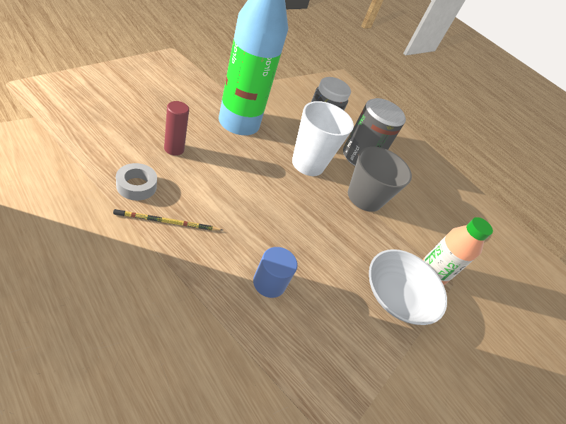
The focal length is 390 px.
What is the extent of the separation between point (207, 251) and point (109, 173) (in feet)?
0.610

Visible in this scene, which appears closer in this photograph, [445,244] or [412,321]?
[412,321]

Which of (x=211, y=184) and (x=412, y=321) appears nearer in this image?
(x=412, y=321)

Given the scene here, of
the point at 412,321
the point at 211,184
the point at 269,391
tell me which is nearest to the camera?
the point at 269,391

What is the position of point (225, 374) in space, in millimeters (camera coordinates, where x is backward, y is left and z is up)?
(-426, 63, -177)

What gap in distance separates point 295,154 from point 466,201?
353 mm

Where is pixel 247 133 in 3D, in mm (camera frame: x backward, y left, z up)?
(-695, 62, 138)

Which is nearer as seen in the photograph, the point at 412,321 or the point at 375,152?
the point at 412,321

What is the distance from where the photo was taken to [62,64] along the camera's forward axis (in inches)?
82.97

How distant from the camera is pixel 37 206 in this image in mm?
493

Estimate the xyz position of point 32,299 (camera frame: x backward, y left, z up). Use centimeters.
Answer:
(-42.0, 26.8, -9.4)

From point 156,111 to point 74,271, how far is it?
1.066ft

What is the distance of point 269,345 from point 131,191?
27.1 cm

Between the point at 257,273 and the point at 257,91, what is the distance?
0.304 meters

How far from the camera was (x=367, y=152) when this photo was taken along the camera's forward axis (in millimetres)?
646

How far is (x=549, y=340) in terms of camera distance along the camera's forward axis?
0.586 meters

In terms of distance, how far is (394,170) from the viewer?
659 millimetres

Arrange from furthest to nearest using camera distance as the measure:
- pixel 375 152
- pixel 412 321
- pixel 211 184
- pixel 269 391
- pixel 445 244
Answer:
pixel 375 152 → pixel 211 184 → pixel 445 244 → pixel 412 321 → pixel 269 391

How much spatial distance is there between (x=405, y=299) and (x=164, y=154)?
419mm

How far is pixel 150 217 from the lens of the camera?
520 mm

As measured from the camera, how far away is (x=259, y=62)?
0.589 meters

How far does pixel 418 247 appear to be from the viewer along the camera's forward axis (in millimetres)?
635

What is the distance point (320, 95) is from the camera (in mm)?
668
